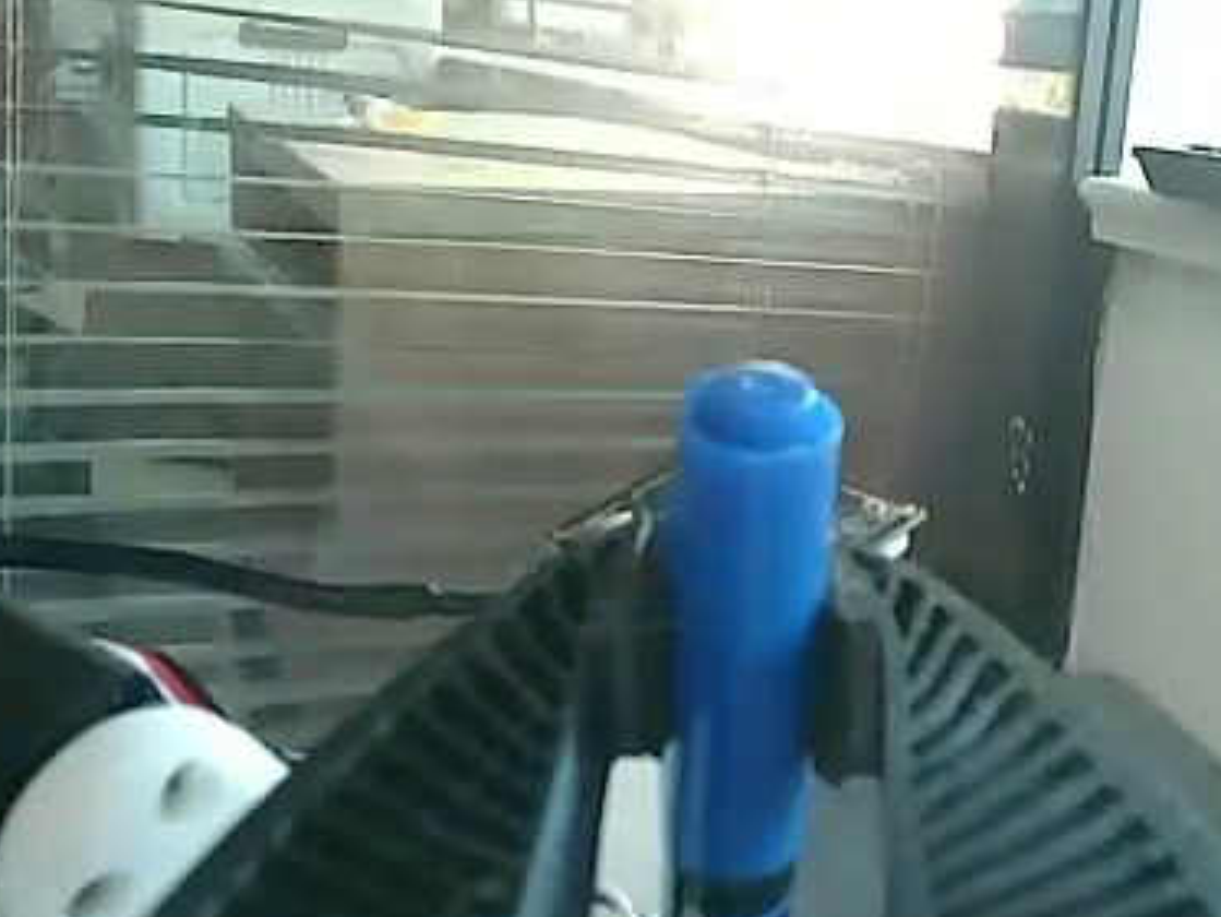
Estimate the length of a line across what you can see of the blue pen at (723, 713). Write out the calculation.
Physical span ≈ 1.1 cm
Edges: (675, 709), (806, 721)
Span in pixels = √((806 - 675)² + (721 - 709)²) = 132 px
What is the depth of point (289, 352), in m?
0.647
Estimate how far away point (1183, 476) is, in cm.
76.2
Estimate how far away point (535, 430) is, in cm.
69.9
